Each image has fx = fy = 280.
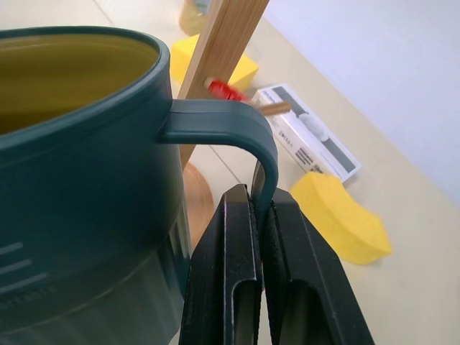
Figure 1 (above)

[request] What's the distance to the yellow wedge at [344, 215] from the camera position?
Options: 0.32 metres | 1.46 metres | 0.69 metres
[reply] 0.32 metres
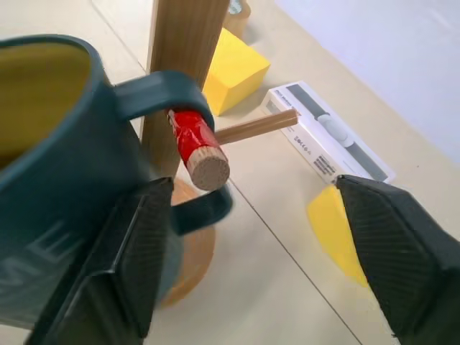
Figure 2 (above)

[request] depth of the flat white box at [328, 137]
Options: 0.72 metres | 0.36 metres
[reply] 0.36 metres
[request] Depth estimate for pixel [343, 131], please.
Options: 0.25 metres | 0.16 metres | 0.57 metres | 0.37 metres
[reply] 0.37 metres
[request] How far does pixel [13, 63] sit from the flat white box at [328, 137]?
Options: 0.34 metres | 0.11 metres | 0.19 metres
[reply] 0.34 metres
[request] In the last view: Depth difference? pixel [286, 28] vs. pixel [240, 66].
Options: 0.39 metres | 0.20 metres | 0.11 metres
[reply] 0.20 metres
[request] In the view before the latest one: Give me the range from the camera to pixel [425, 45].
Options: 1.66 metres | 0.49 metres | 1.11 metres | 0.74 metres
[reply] 0.49 metres
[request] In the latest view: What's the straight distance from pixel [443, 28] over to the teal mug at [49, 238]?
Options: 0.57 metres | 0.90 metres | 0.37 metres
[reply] 0.57 metres
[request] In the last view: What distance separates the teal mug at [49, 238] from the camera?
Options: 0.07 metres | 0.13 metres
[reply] 0.07 metres
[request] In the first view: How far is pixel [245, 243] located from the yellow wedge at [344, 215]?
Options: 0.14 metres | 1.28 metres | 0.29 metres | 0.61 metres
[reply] 0.29 metres
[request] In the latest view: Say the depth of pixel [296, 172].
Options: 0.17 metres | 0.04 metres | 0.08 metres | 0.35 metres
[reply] 0.35 metres
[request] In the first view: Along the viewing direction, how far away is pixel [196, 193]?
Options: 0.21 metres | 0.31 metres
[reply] 0.31 metres
